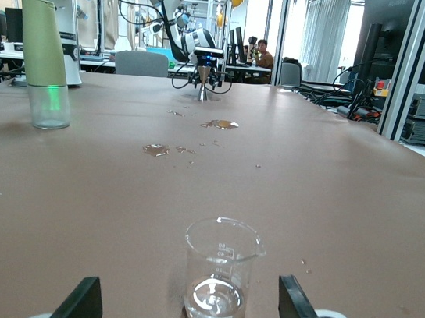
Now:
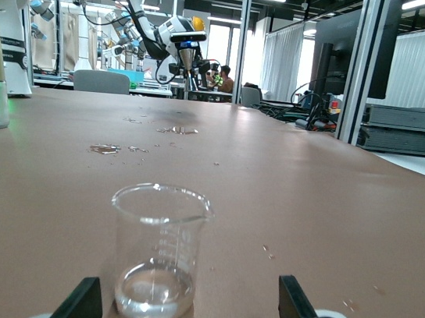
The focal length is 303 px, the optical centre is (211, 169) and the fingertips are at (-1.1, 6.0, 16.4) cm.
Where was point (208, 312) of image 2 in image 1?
out of view
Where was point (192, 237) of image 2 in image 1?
[245, 264]
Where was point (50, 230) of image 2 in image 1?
[123, 238]
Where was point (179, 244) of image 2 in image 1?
[233, 265]
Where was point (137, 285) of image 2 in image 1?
[201, 297]
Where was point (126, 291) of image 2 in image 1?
[193, 302]
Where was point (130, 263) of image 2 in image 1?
[196, 279]
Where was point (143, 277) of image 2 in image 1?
[205, 291]
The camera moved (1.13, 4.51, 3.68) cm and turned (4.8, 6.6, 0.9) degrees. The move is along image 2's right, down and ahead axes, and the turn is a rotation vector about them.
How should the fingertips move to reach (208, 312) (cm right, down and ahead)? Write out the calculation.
Same point in image 1: out of view, so can't triangulate
Estimated depth ≈ 16.7 cm
Right of the camera = (x - centre x) * depth / focal length = (208 - 211) * 16.7 / 303 = -0.2 cm
Down from the camera = (y - centre y) * depth / focal length = (312 - 169) * 16.7 / 303 = 7.9 cm
Offset = (right, down, depth) - fingertips = (-0.2, 7.9, 16.7) - (-1.1, 6.0, 16.4) = (0.9, 1.9, 0.3) cm
Would closing now pinch that exact spot? no
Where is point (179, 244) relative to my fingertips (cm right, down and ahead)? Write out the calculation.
Same point in image 1: (233, 265)
Lens distortion: small
Without the rotation = (233, 265) rotated by (-4.8, -6.6, -0.9) degrees = (200, 293)
Shift in y = 293 - 244 = 49 px
Pixels from centre = 293 - 169 = 124 px
Depth = (focal length * move down - pixels from centre * move ahead) / shift = (303 * 4.51 - 124 * 3.68) / 49 = (1366.53 - 456.32) / 49 = 910.21 / 49 = 18.6 cm
Right of the camera = (x - centre x) * depth / focal length = (179 - 211) * 18.6 / 303 = -2.0 cm
Down from the camera = (y - centre y) * depth / focal length = (244 - 169) * 18.6 / 303 = 4.6 cm
Offset = (right, down, depth) - fingertips = (-2.0, 4.6, 18.6) - (-1.1, 6.0, 16.4) = (-0.9, -1.4, 2.2) cm
Would closing now pinch that exact spot? no
